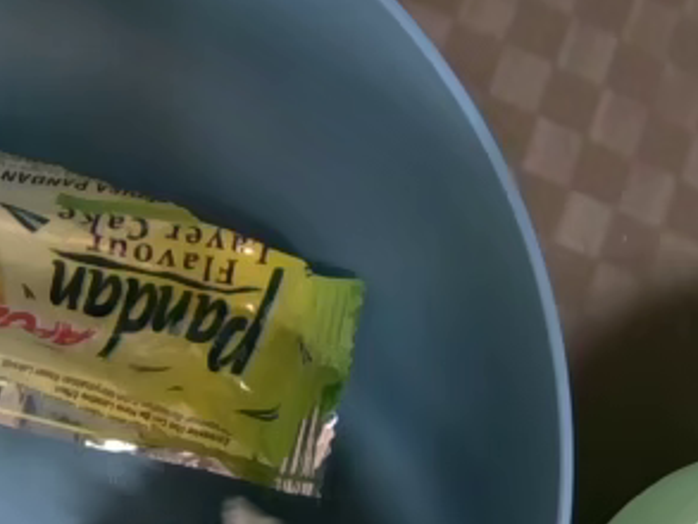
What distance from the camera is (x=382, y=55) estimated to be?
0.123 metres

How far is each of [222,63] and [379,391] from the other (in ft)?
0.219

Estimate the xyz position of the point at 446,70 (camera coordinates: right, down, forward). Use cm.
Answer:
(1.5, -2.9, 11.9)

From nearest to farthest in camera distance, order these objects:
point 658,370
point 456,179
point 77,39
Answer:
1. point 456,179
2. point 77,39
3. point 658,370

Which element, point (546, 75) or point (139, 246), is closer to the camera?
point (139, 246)

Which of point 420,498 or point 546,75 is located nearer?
point 420,498

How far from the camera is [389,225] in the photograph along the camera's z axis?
139mm

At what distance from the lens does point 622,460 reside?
0.170 metres

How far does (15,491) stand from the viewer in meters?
0.150

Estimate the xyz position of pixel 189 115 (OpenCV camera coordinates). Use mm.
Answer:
(-30, -27, 149)

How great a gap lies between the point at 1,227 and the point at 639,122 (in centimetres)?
13.7

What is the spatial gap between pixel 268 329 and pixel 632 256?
0.284 feet

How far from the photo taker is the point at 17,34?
14.5 cm

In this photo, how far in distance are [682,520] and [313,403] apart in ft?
0.222

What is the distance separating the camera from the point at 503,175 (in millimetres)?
119

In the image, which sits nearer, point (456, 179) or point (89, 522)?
point (456, 179)

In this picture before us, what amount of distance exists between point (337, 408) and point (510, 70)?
8.5 cm

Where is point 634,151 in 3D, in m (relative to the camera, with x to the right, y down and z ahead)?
(0.066, -0.025, 0.178)

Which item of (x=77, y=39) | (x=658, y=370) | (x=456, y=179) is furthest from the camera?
(x=658, y=370)

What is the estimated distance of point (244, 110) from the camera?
0.478ft

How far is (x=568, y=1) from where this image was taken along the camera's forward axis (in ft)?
0.588

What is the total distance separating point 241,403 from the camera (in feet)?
0.472

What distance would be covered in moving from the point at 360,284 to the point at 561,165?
5.9 cm
